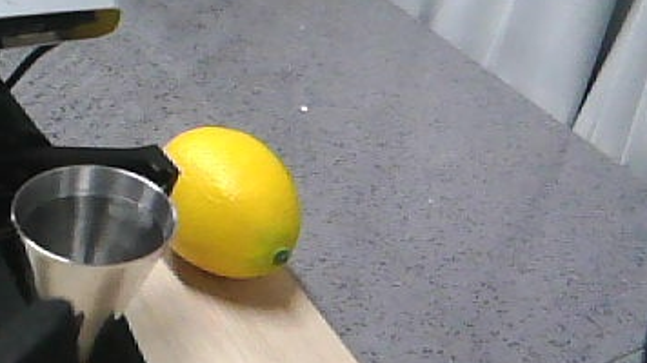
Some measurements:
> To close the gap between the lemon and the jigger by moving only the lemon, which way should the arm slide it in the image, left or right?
left
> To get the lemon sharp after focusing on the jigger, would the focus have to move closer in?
no
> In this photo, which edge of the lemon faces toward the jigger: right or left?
left
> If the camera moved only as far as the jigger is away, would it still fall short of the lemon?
yes
